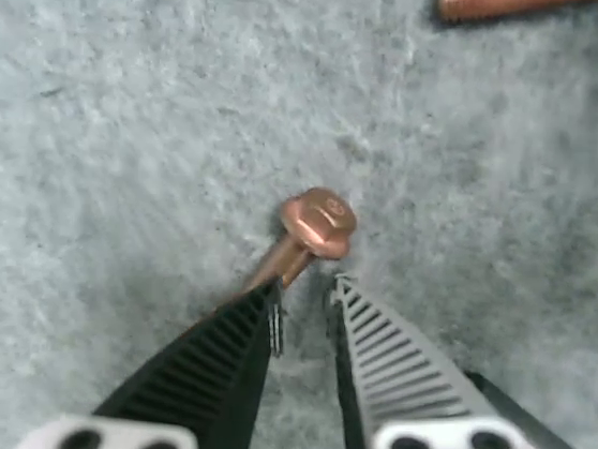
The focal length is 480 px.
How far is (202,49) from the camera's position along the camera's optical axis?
0.118m

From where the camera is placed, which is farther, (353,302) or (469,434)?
(353,302)

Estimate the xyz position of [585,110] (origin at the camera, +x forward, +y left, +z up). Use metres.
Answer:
(0.103, -0.061, 0.024)

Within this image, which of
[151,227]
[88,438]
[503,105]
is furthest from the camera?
[151,227]

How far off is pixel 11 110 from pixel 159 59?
4.9 centimetres

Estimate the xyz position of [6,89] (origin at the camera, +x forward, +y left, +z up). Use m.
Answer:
(0.134, 0.081, 0.037)

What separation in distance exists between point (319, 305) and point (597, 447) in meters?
0.084

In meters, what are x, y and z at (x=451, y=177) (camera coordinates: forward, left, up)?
(0.114, -0.036, 0.011)

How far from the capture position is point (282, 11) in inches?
4.34

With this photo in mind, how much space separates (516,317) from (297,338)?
0.059 m

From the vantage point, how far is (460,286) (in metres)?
0.124

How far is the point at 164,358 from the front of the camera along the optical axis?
3.74 inches

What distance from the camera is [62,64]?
5.02 inches

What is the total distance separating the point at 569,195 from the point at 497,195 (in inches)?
0.60

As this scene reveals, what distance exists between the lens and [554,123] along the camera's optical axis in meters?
0.105

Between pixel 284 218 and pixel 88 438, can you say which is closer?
pixel 88 438

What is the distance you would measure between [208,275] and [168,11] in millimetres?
71

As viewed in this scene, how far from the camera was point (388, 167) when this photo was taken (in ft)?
0.384

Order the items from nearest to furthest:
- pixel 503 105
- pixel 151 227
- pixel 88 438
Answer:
pixel 88 438 < pixel 503 105 < pixel 151 227

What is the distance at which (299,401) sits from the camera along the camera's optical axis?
0.148 meters

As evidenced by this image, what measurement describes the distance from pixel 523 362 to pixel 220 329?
3.15 inches

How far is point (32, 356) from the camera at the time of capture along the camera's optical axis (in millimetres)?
168
